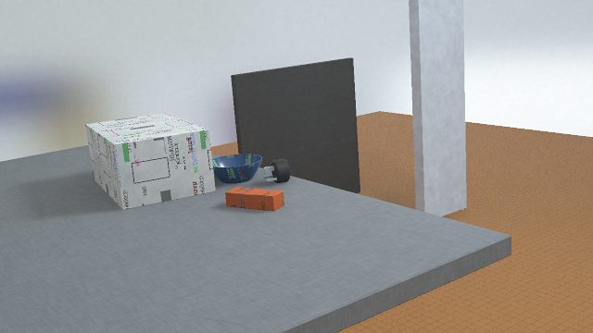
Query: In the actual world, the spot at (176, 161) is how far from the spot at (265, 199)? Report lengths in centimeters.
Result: 19.3
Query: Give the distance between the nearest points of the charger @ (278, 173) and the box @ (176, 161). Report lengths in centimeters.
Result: 9.0
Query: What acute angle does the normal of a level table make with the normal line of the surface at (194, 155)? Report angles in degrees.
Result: 90
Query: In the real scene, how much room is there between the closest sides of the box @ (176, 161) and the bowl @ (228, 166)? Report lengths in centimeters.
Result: 1.0
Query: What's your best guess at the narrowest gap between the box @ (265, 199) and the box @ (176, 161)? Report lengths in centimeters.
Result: 8.3
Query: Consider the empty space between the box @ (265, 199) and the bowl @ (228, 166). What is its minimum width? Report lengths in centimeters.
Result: 9.5
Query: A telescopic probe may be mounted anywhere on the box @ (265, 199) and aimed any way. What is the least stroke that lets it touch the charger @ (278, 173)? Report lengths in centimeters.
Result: 9.1
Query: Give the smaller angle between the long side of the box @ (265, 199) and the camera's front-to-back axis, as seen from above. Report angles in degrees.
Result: 60
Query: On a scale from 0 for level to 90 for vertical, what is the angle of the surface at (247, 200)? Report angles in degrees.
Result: 90
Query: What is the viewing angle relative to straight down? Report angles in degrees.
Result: 76
